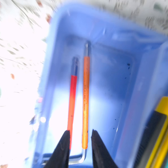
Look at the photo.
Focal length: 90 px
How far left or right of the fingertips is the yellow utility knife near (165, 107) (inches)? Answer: Probably 3.7 inches to the right.
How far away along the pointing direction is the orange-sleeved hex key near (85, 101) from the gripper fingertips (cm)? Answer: 7.5 centimeters forward.
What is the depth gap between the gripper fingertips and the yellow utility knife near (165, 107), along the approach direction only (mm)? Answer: About 18 millimeters.
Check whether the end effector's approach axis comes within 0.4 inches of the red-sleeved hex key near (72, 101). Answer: Nope
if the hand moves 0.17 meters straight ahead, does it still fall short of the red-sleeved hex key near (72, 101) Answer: Nope
